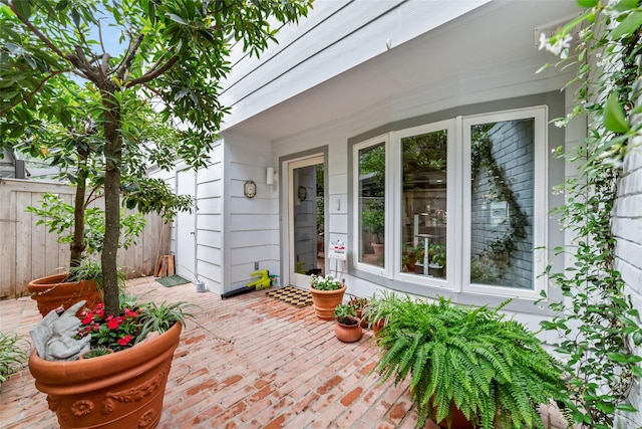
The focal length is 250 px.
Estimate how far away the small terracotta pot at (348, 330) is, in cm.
238.5
